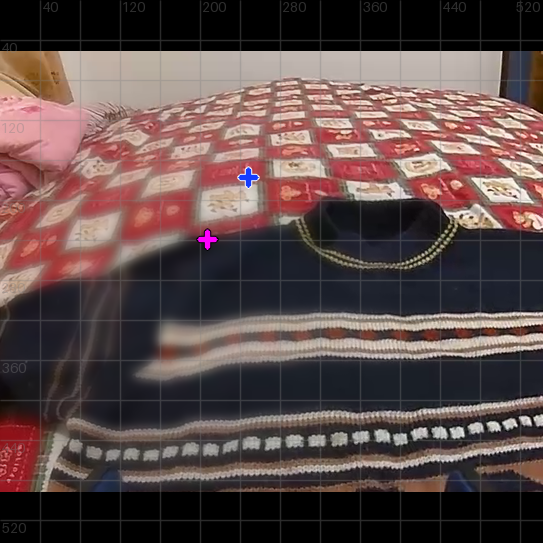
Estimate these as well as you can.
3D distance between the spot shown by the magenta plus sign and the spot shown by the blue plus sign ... 203 mm
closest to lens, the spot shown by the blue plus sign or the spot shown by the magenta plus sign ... the spot shown by the magenta plus sign
